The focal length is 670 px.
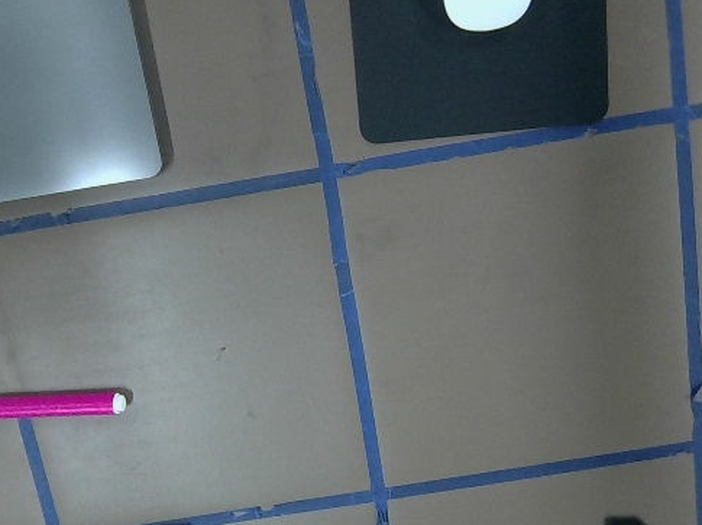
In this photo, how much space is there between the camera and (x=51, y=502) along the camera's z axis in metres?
0.49

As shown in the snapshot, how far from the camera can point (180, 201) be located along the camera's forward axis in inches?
18.10

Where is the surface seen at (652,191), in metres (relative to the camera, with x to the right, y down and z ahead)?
(0.204, -0.048, 0.461)

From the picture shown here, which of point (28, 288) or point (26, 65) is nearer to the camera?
point (26, 65)

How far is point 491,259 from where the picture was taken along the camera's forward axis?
1.536 feet

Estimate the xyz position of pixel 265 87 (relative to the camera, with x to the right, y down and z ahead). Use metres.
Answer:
(-0.056, -0.115, 0.448)

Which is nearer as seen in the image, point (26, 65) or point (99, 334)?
point (26, 65)

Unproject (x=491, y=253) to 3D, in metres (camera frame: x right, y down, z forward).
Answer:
(0.097, -0.006, 0.467)

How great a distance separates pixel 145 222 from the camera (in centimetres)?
46.2

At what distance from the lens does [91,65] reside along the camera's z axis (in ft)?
1.43

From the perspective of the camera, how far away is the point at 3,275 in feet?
1.53

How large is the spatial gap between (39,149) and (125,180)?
0.06m

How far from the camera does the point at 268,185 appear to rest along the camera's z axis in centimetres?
45.9

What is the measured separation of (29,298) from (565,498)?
0.41 meters

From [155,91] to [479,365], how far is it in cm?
29.0

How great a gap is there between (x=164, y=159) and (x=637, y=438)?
0.39 m

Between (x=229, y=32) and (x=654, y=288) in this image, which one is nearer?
(x=229, y=32)

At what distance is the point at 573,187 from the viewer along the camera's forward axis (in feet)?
1.51

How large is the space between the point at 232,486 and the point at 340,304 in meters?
0.16

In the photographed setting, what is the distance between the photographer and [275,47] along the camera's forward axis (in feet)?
1.46

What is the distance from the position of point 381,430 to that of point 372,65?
255 millimetres
